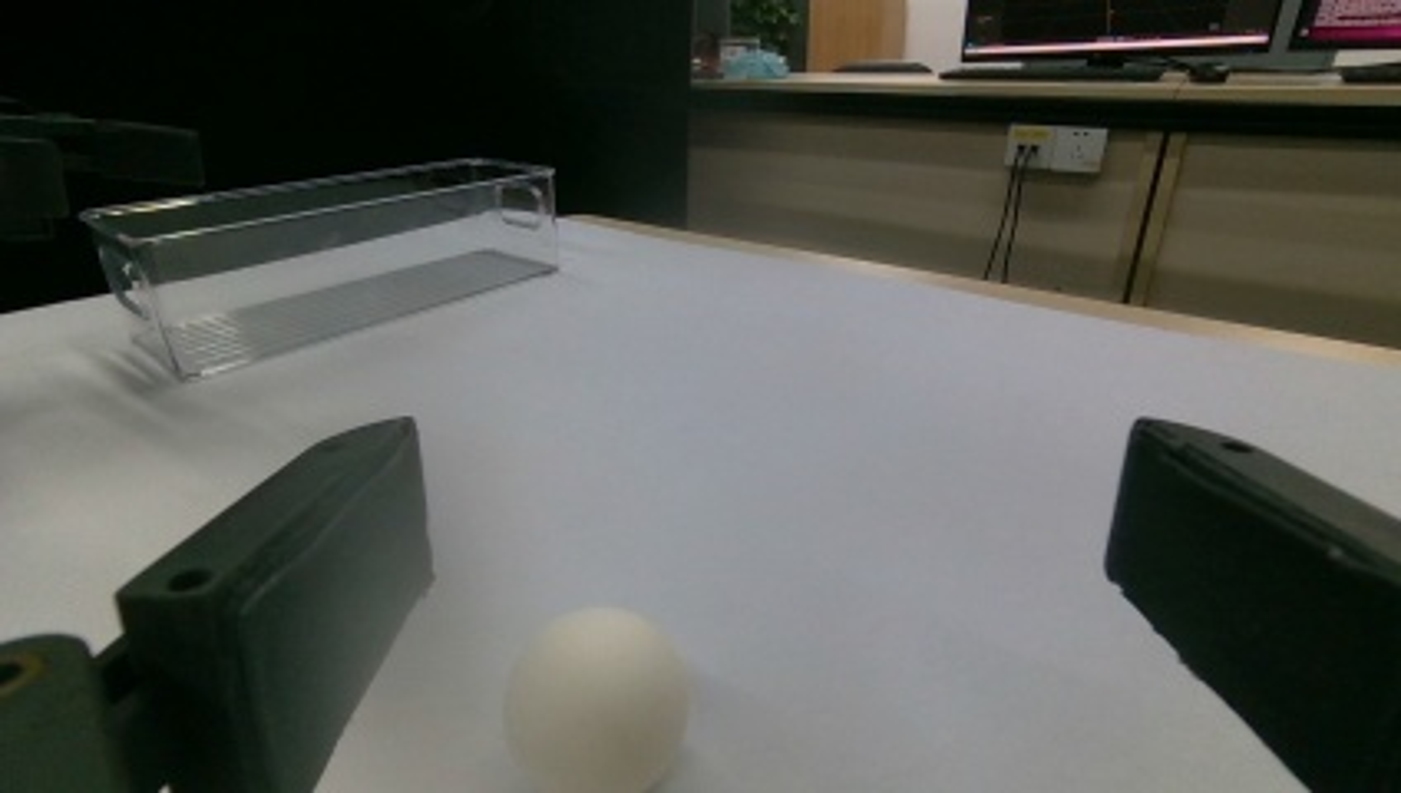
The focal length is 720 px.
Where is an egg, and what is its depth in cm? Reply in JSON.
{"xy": [596, 695], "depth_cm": 14.2}
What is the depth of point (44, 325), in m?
0.460
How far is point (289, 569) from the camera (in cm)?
6.3
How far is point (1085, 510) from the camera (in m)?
0.250
